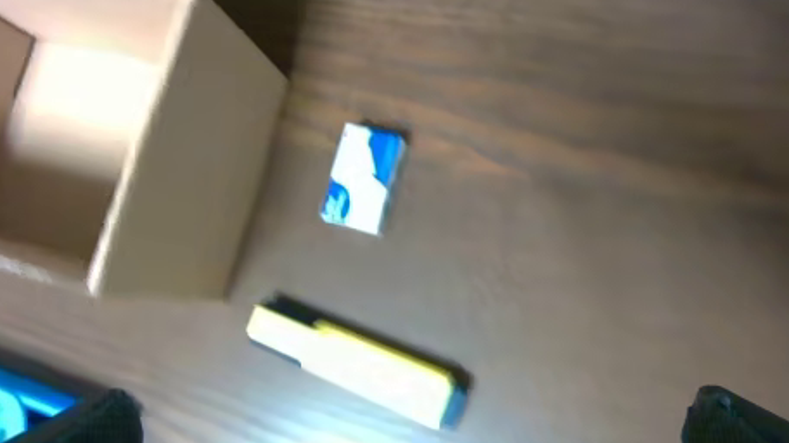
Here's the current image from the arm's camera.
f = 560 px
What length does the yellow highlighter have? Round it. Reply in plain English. It's 0.12 m long.
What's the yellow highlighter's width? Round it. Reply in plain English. About 0.03 m across.
